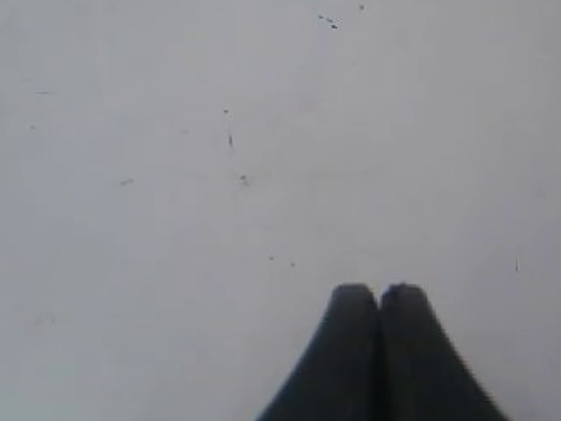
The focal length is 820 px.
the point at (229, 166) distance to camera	281 mm
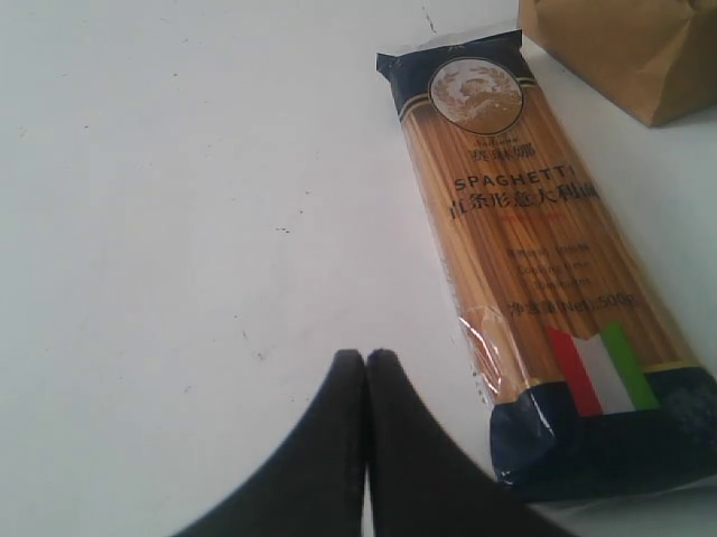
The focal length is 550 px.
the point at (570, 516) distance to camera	195 mm
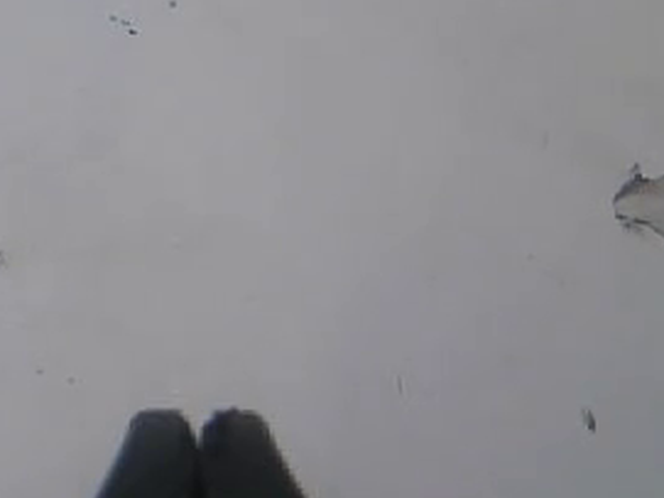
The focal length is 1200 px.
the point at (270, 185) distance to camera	301 mm
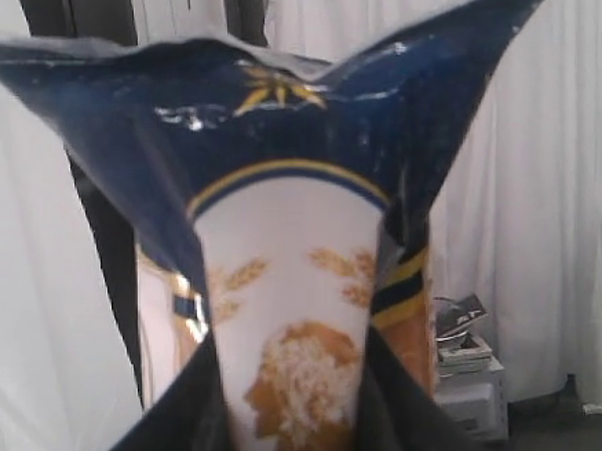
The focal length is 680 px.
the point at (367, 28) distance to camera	2107 mm
